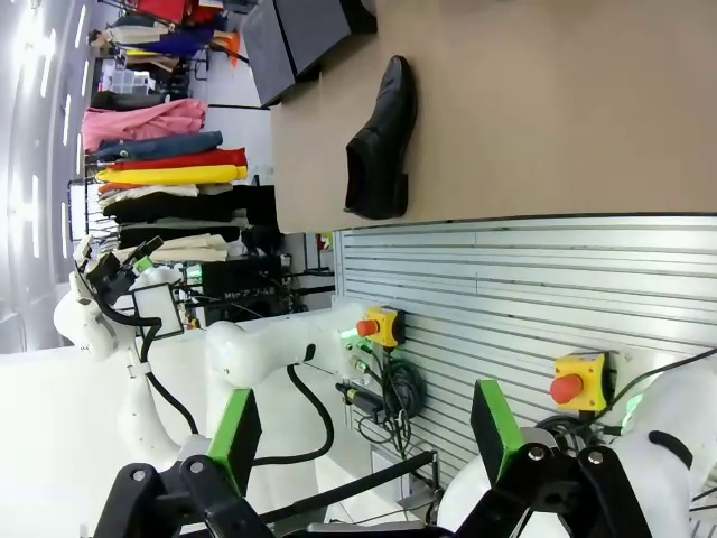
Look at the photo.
Input: Checking: how far is the point at (574, 321) from my camera right now?
Options: 0.570 metres | 1.149 metres
Output: 0.570 metres
Input: What distance is the point at (398, 258) from the camera at?
Options: 0.488 metres | 0.929 metres
Output: 0.929 metres
Input: How far does the camera sit from the point at (623, 348)?
Options: 0.239 metres | 0.498 metres
Output: 0.498 metres
Input: Give me the direct distance from the point at (334, 164) to the point at (328, 271).
Options: 1.912 metres | 0.951 metres | 0.473 metres
Output: 1.912 metres
